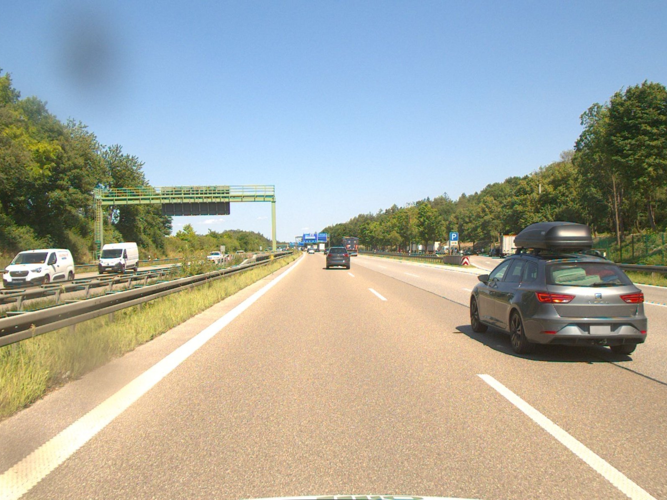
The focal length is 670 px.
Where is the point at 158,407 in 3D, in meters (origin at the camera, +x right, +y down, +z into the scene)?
(-1.77, 1.52, 6.80)

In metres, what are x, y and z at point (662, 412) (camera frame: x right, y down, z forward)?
(3.25, 1.54, 6.66)

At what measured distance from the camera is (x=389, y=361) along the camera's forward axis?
963cm

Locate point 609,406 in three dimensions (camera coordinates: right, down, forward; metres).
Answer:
(2.83, 1.53, 6.90)

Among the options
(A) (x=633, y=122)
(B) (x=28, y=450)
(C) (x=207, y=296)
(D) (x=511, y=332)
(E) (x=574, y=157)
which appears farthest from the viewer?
(E) (x=574, y=157)

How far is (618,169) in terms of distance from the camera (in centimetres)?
5436

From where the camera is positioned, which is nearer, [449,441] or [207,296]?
[449,441]

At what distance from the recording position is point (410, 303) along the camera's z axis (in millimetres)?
20347

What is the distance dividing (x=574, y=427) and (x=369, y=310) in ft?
39.7

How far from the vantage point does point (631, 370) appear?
9.01 meters

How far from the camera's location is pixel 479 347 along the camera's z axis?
10.9m

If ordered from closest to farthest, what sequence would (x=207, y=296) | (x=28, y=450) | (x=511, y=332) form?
(x=28, y=450)
(x=511, y=332)
(x=207, y=296)

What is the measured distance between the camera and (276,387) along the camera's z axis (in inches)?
306

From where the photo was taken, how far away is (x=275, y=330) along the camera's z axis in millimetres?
13281

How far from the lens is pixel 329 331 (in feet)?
43.7

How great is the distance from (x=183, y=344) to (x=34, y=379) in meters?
4.41

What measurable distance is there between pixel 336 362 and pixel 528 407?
3.29 meters

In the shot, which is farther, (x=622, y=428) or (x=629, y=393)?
(x=629, y=393)

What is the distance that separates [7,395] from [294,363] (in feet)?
12.9

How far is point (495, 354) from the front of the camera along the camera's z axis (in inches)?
405

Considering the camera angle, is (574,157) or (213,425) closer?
(213,425)

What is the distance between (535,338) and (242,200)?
7141 cm

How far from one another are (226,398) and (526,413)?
10.1 ft
